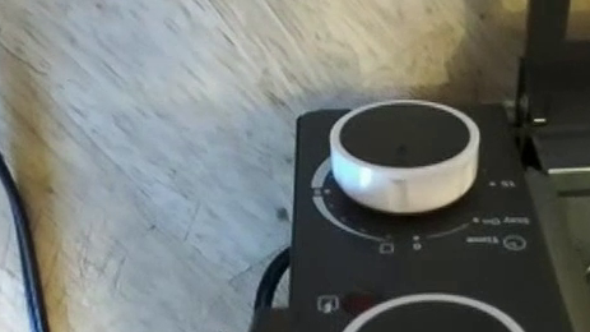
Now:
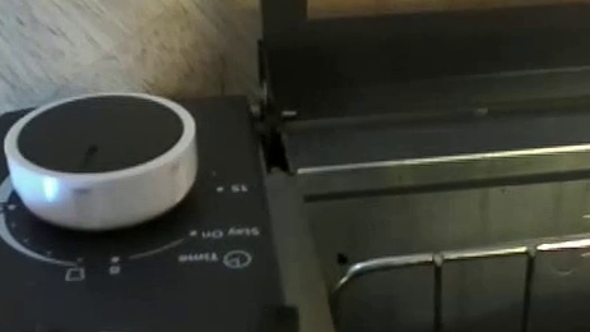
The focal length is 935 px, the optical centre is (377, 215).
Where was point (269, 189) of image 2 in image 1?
[530, 185]
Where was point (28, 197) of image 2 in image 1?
[347, 184]
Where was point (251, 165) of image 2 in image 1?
[513, 164]
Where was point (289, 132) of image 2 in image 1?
[539, 136]
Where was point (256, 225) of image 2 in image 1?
[526, 215]
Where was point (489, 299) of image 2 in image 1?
out of view
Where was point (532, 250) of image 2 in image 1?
out of view
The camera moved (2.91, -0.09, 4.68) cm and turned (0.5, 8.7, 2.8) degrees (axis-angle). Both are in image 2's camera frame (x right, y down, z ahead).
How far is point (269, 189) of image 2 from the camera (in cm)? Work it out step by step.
In image 1: (530, 185)
Lens distortion: small
Without the rotation = (530, 185) rotated by (-0.5, -8.7, -2.8) degrees = (385, 190)
Parallax in x = 385 - 269 = 116 px
Pixels from centre = 385 - 377 = 8 px
Depth = (focal length · move right - pixels from centre · move ahead) / parallax = (935 · 2.91 - 8 · 4.68) / 116 = (2720.85 - 37.44) / 116 = 2683.41 / 116 = 23.1 cm
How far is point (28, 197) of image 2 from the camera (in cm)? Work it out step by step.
In image 1: (347, 184)
Lens distortion: small
Without the rotation = (347, 184) rotated by (-0.5, -8.7, -2.8) degrees = (202, 197)
Parallax in x = 202 - 28 = 174 px
Pixels from centre = 202 - 377 = -175 px
Depth = (focal length · move right - pixels from centre · move ahead) / parallax = (935 · 2.91 - (-175) · 4.68) / 174 = (2720.85 - (-819)) / 174 = 3539.85 / 174 = 20.3 cm
